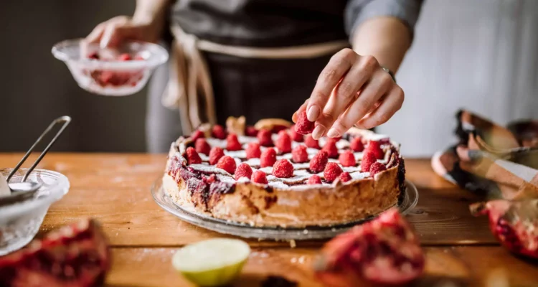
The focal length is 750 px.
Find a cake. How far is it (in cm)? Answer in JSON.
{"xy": [288, 179], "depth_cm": 78.7}
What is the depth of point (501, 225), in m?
0.675
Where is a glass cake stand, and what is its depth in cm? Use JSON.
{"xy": [270, 232], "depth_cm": 70.4}
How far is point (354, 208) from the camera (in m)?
0.729
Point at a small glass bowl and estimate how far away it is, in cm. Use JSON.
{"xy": [110, 66], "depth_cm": 93.9}
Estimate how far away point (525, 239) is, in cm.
66.4
